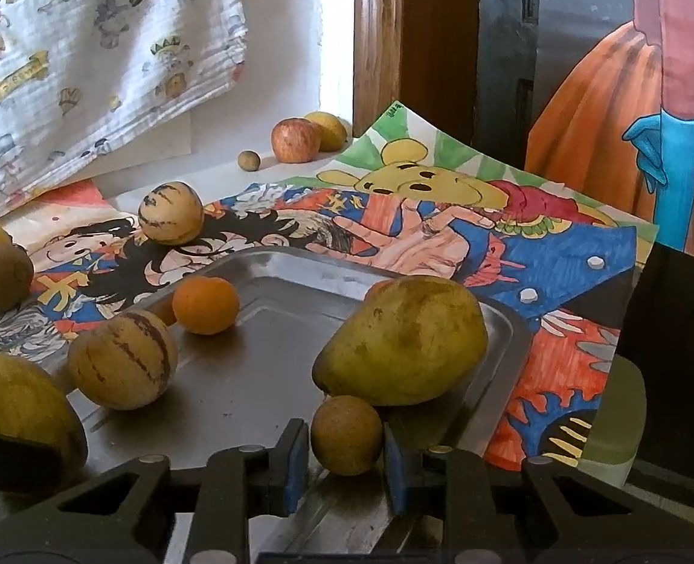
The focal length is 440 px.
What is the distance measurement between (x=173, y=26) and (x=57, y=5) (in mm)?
137

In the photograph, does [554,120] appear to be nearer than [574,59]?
No

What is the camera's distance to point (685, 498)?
2.341ft

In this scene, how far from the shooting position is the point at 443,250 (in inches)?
11.88

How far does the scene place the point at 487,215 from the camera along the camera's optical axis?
1.021 ft

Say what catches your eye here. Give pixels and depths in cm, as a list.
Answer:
- pear (6,405): 11.8 cm
- tangerine (206,305): 23.0 cm
- striped melon (122,360): 16.7 cm
- mango (402,343): 16.5 cm
- small brown round fruit (346,435): 13.5 cm

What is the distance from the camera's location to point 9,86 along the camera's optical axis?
308 millimetres

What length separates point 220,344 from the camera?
0.762 ft

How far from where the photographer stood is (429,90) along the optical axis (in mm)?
619

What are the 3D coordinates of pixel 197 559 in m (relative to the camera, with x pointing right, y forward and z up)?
(-0.021, 0.051, -0.038)

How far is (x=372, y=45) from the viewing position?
554 mm

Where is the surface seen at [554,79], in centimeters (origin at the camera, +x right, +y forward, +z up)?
(32.9, 62.0, 33.2)

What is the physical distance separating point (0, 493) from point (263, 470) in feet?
0.460

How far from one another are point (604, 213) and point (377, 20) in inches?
14.76

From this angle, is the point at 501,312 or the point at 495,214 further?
the point at 495,214

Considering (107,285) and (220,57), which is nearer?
(107,285)

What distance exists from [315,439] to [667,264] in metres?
0.736

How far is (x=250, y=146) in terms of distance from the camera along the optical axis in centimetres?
59.3
